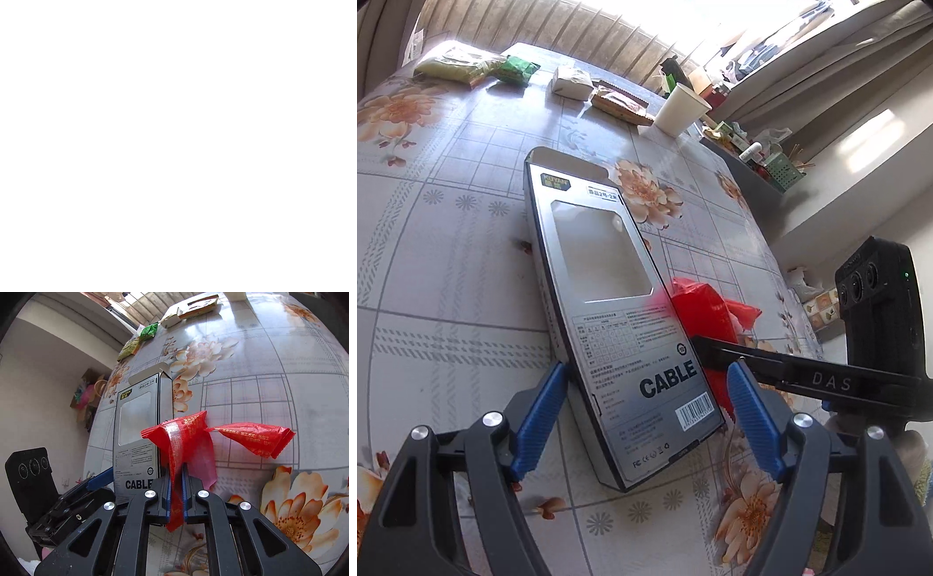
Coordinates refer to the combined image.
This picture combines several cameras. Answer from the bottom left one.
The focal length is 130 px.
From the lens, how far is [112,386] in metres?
0.333

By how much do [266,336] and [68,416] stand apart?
164.1 cm

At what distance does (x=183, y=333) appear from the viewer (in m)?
0.228

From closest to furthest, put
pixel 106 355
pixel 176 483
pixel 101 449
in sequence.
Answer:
pixel 176 483
pixel 101 449
pixel 106 355

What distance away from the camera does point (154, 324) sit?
1.001ft

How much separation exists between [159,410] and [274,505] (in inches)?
5.91

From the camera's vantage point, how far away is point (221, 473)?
0.117 metres

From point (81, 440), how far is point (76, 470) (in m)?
0.371

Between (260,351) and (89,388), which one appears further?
(89,388)

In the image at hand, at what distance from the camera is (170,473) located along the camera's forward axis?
99mm

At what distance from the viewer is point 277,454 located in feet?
0.292

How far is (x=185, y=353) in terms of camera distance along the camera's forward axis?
0.200m

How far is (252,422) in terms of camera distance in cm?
11.4

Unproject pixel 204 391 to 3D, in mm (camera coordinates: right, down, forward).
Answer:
(33, -54, 155)

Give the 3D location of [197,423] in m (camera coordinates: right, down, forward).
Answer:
(0.017, -0.011, 0.121)

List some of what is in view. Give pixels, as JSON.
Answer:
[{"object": "cable box", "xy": [137, 431]}, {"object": "paper cup", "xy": [236, 296]}]

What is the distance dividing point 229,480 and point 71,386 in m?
1.678

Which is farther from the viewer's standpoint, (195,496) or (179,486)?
(179,486)
